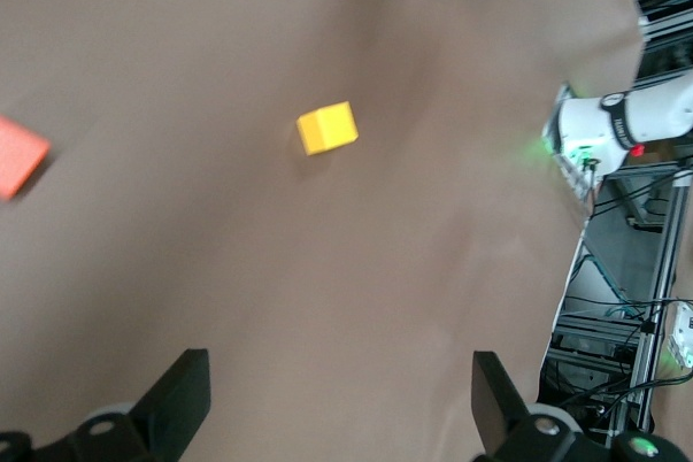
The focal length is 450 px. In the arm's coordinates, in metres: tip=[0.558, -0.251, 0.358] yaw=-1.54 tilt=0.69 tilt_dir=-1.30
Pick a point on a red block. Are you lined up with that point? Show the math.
Red block: at (24, 148)
Going straight down, the gripper lands at: (136, 274)
Gap right in the picture ~ -0.093 m
Gap up in the picture ~ 0.117 m
Picture right, in the arm's axes = (cos(yaw), sin(yaw)) = (cos(-1.54), sin(-1.54)) = (0.031, -1.000)
Picture up, in the arm's axes = (-sin(yaw), cos(yaw)) = (1.000, 0.031)
Move = gap right * picture right + gap up * picture up = -0.093 * (0.031, -1.000) + 0.117 * (1.000, 0.031) = (0.114, 0.097) m
Target = tip + move = (0.558, -0.251) + (0.114, 0.097) = (0.672, -0.154) m
Distance to move = sqrt(0.114**2 + 0.097**2) = 0.150 m
Lined up (within 0.02 m)? 0.150 >= 0.02, so no
